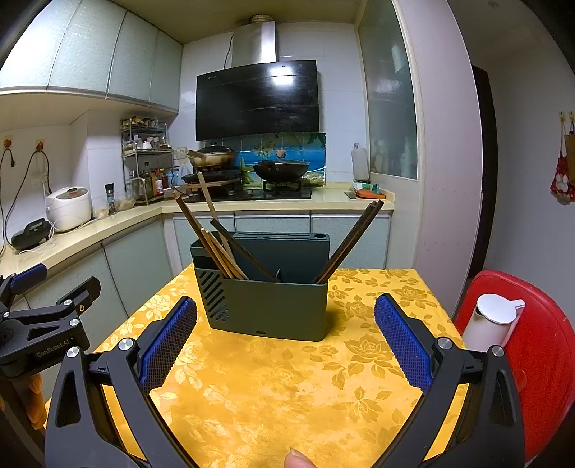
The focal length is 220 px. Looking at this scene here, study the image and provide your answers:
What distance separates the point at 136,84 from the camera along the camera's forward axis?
2.904 feet

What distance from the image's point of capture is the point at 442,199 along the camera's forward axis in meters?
0.644

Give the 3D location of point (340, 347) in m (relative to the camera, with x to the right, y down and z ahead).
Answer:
(0.089, 0.179, 0.318)

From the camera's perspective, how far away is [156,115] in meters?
1.258

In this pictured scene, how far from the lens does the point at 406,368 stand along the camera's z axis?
6.8cm

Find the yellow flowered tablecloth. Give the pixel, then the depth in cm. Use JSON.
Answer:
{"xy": [273, 388], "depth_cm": 24.7}

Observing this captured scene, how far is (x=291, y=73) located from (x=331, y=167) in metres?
0.708

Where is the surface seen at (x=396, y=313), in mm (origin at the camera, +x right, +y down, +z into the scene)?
(51, 35, 88)

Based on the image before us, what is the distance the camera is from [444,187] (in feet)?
2.069

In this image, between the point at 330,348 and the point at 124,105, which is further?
the point at 124,105

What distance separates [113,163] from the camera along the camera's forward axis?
3.382 feet

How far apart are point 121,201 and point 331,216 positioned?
1.219m

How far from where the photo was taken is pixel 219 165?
1.197m

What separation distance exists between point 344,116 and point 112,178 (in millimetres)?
1584

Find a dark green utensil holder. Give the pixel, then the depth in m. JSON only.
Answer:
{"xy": [273, 305], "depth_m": 0.322}

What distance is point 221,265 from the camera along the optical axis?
12.16 inches

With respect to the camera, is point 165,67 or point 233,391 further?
point 165,67

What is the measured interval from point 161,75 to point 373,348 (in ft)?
6.144

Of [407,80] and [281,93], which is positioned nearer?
[407,80]

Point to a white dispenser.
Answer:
[492,321]

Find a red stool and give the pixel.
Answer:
(538,359)
